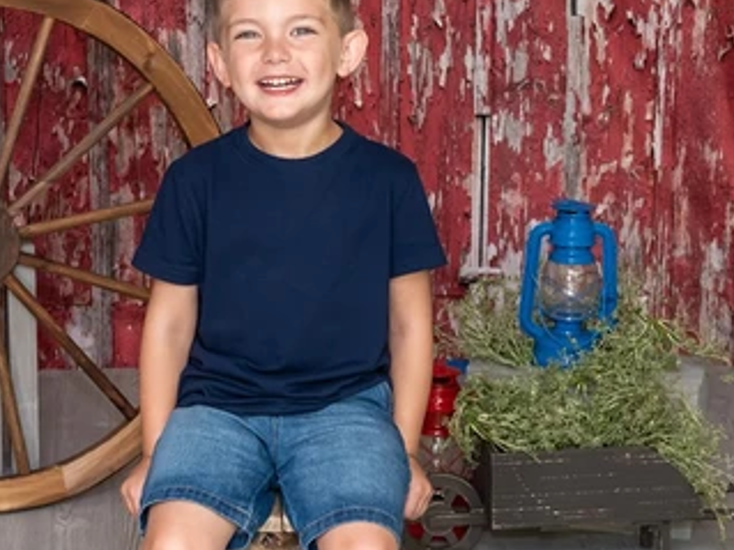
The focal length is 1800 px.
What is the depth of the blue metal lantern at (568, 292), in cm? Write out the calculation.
Opposite edges: (568, 198), (568, 365)
Real span: about 25.9 cm
Apparent span = 365 - 198 = 167 px
Distance = focal length * real span / apparent span = 1800 * 25.9 / 167 = 279.2 cm
